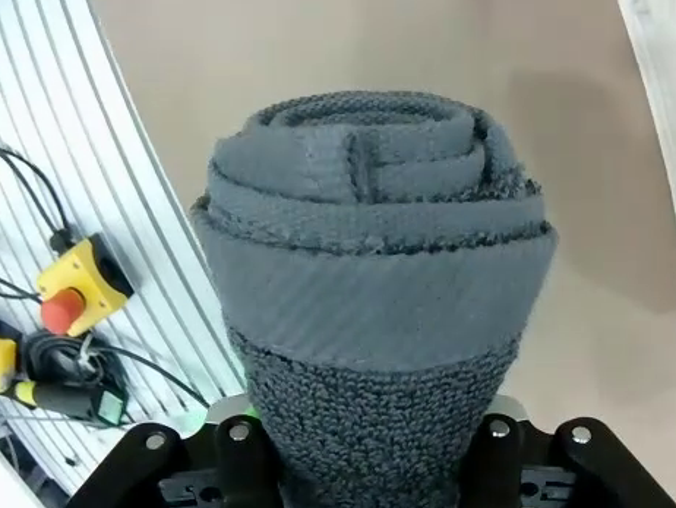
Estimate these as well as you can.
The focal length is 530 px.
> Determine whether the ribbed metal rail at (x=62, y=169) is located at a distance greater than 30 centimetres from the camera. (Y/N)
Y.
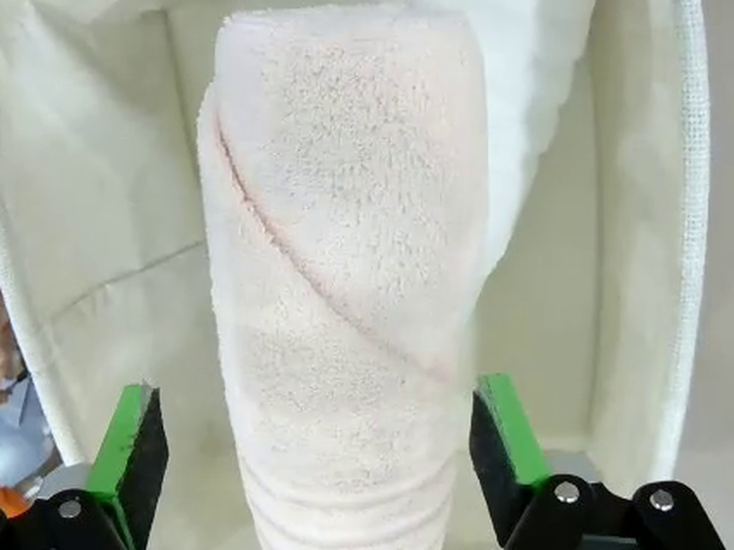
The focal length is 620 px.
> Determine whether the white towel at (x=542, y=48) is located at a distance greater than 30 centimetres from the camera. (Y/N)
N.
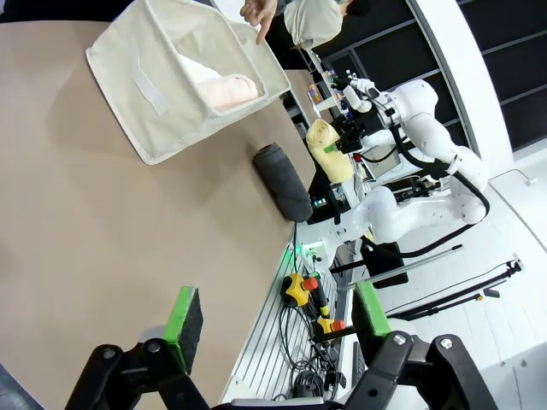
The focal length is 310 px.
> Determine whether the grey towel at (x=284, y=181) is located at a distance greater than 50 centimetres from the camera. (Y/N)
Y.
